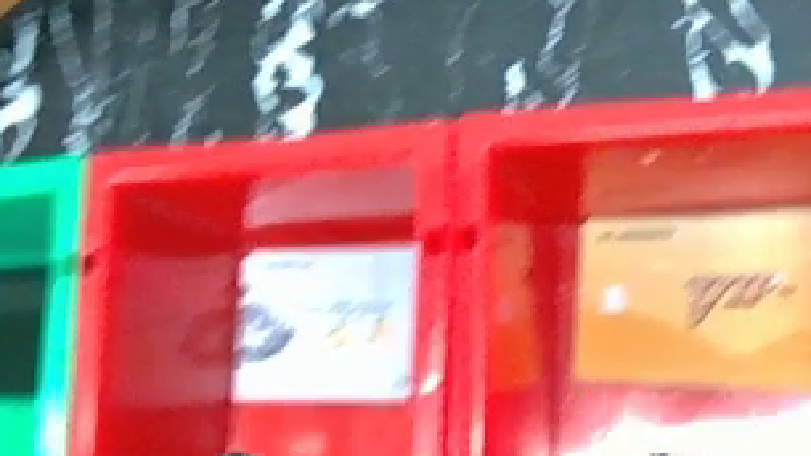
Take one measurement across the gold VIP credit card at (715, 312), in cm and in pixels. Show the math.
Actual size ≈ 5.4 cm
Edge pixels: (715, 216), (715, 385)
Size in the image = 385 − 216 = 169 px
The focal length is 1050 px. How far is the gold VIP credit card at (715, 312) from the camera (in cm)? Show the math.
Distance = focal length × actual size / size in the image = 1050 × 5.4 / 169 = 33.6 cm
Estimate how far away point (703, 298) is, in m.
0.332
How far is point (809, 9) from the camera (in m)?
0.340
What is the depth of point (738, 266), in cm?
33.1
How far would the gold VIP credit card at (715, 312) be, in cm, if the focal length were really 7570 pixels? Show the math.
Distance = focal length × actual size / size in the image = 7570 × 5.4 / 169 = 241.9 cm
